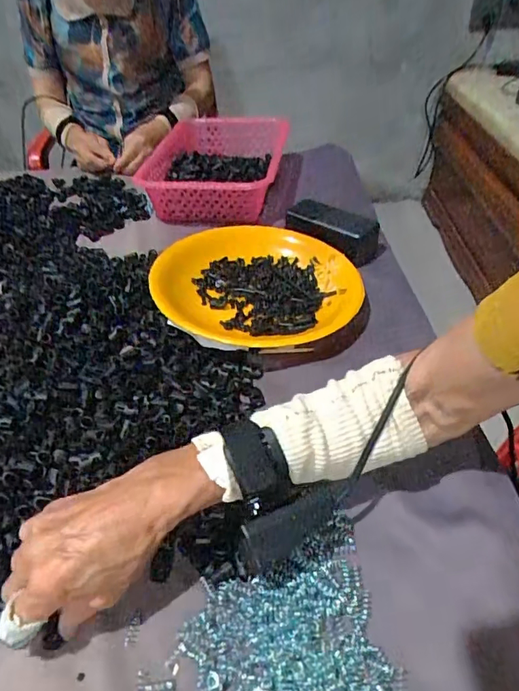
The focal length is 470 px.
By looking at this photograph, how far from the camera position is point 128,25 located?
936mm

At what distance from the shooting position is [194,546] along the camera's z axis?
35.6cm

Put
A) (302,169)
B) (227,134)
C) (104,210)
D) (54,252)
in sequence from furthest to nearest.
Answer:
(302,169) → (227,134) → (104,210) → (54,252)

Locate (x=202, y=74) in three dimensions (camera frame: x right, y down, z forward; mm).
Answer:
(-119, -565, 978)

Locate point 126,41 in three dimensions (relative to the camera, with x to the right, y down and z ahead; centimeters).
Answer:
(-27.5, -62.8, 96.9)

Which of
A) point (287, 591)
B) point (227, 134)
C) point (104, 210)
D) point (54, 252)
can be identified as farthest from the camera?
point (227, 134)

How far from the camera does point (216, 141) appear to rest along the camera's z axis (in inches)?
36.29

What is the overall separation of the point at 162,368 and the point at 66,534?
0.213 m

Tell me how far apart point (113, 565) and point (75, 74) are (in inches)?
43.04

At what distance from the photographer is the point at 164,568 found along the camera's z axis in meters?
0.350

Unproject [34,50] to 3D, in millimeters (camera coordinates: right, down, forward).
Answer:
(-495, -650, 1035)

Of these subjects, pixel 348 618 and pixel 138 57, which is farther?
pixel 138 57

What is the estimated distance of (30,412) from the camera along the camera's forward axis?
419mm

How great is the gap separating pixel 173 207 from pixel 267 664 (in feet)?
2.026

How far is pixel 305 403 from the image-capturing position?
34.0cm

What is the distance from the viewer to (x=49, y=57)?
103.3cm

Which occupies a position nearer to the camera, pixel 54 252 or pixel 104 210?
pixel 54 252

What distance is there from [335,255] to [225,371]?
23.2cm

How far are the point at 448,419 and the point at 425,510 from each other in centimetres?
8.3

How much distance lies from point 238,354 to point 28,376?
210 mm

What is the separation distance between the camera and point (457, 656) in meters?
0.295

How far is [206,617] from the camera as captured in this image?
0.321 meters

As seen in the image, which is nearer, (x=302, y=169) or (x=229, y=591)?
(x=229, y=591)
